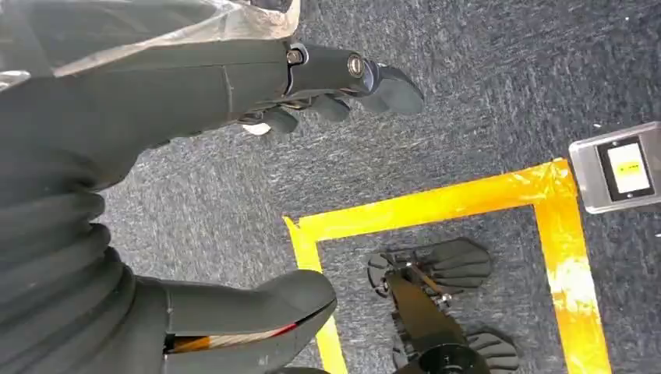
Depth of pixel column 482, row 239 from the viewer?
0.596 m
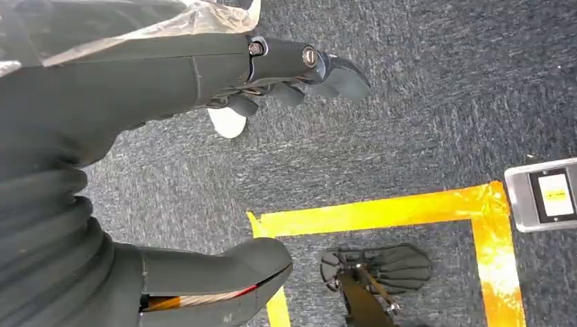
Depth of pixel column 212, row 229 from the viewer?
0.829 m
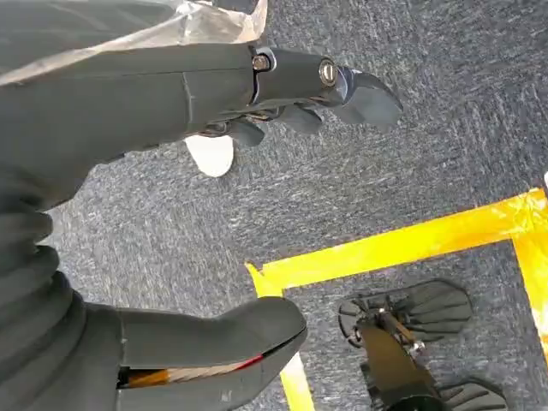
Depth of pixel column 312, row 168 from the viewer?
0.698 m
